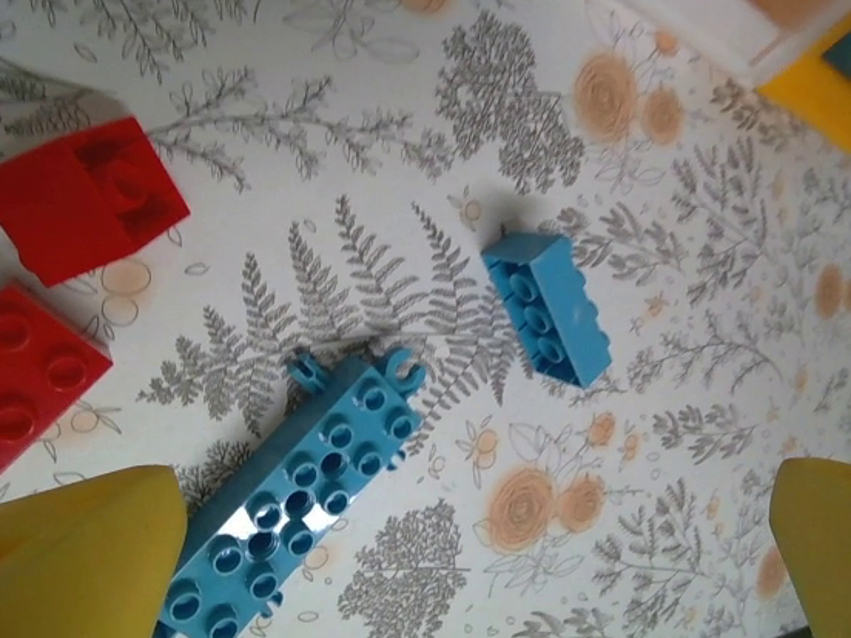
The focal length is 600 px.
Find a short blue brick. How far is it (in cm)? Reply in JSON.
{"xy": [548, 305], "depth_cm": 23.0}
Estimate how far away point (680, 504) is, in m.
0.349
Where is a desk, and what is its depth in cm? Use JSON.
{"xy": [665, 207], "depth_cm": 31.2}
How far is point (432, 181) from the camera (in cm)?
23.2
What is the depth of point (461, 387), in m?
0.250
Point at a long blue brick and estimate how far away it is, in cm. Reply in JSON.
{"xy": [293, 492], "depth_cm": 19.2}
